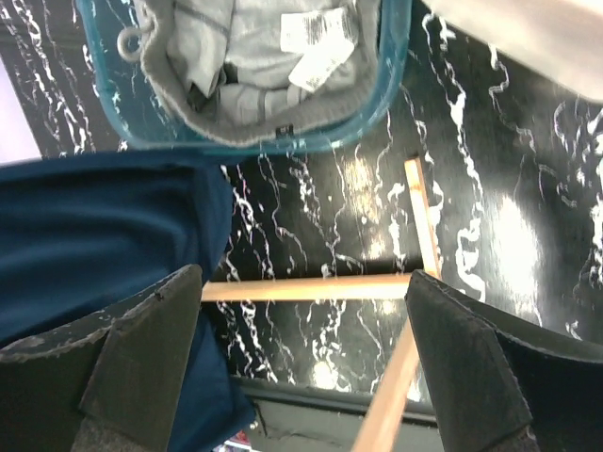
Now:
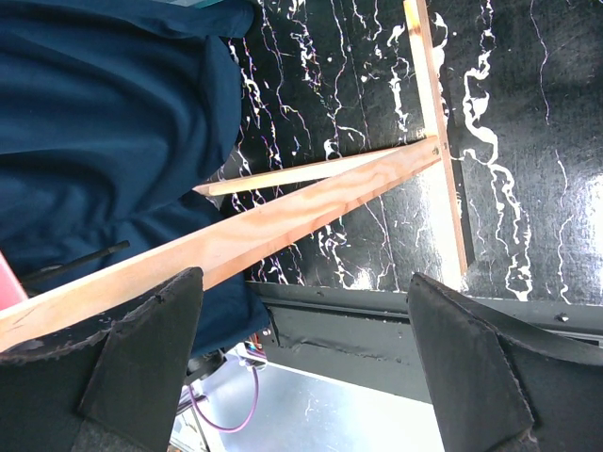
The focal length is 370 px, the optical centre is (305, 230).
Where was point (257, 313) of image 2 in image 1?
[242, 407]
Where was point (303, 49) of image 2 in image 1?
[302, 184]
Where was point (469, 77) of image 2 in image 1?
[462, 237]
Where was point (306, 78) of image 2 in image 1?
[305, 209]
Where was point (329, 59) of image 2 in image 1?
[329, 198]
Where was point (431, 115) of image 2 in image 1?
[430, 267]
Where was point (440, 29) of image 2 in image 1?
[436, 195]
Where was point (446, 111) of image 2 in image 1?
[440, 259]
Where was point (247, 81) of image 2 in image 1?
[239, 200]
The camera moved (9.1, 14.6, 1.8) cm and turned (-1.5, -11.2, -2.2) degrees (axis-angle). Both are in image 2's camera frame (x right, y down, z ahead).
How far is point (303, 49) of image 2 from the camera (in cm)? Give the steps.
Same point in image 1: (302, 184)
Lens distortion: small
Corrected for the turn = (302, 184) rotated by (1.5, 11.2, 2.2) degrees = (377, 174)
Parallax in y = 174 − 49 = 125 px
Pixels from centre = 174 − 230 = -56 px
Depth = (focal length × move down − pixels from centre × move ahead) / parallax = (370 × 14.6 − (-56) × 1.8) / 125 = (5402 − (-100.8)) / 125 = 5502.8 / 125 = 44.0 cm
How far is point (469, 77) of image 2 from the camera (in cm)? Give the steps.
Same point in image 1: (462, 237)
Lens distortion: small
Corrected for the turn = (462, 237) rotated by (1.5, 11.2, 2.2) degrees = (556, 236)
Parallax in y = 236 − 77 = 159 px
Pixels from centre = 236 − 230 = 6 px
Depth = (focal length × move down − pixels from centre × move ahead) / parallax = (370 × 14.6 − 6 × 1.8) / 159 = (5402 − 10.8) / 159 = 5391.2 / 159 = 33.9 cm
